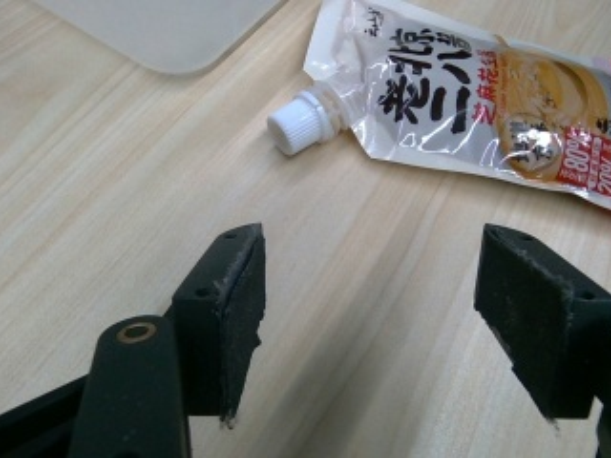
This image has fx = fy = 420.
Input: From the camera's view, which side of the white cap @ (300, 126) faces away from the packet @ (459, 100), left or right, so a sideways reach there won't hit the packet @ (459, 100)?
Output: left
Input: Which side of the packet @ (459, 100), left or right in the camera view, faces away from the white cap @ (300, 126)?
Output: right
